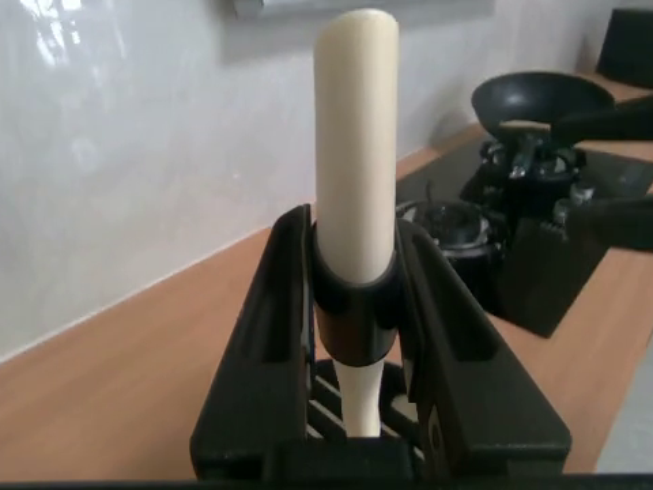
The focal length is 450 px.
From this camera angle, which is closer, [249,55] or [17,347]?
[17,347]

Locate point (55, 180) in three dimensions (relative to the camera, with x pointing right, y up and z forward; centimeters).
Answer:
(-33.5, 8.0, 53.6)

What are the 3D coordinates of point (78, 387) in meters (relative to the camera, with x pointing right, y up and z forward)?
(-0.285, -0.163, 0.496)

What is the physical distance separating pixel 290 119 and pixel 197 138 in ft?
0.672

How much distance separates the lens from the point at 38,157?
51.3cm

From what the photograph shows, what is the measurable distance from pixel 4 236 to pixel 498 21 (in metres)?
1.189

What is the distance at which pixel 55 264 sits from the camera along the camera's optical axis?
0.571m

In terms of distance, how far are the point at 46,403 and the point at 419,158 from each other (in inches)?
29.30

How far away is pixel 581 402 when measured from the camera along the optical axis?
461mm

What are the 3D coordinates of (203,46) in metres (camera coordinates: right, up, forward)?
(-0.176, 0.282, 0.628)

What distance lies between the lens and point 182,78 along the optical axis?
24.44 inches

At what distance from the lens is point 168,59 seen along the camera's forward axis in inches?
23.37

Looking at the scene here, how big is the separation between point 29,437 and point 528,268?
0.634 metres

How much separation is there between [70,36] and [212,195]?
30.6 centimetres

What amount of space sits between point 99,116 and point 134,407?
35.6 centimetres

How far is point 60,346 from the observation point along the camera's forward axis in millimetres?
552

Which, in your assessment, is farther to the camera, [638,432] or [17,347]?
[638,432]

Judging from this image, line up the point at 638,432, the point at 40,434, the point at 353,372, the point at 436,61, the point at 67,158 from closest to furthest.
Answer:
the point at 353,372 < the point at 40,434 < the point at 67,158 < the point at 436,61 < the point at 638,432

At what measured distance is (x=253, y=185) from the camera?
80.5cm

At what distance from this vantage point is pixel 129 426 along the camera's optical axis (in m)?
0.451

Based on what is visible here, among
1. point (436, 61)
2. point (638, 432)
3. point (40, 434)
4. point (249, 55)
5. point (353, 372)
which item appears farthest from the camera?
point (638, 432)

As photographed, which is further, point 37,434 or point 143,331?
point 143,331

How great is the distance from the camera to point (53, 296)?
586 millimetres
